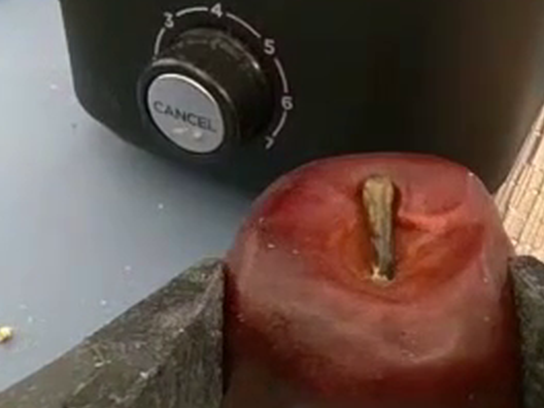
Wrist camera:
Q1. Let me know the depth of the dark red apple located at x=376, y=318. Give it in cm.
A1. Looks like 9.2 cm.

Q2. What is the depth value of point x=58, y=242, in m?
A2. 0.194 m, roughly.

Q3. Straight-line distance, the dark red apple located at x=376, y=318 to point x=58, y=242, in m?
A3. Looks like 0.127 m.

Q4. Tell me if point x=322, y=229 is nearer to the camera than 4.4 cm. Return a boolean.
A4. false

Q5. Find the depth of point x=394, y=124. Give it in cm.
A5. Close to 15.9 cm.

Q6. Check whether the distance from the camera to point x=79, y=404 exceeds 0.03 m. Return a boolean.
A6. true

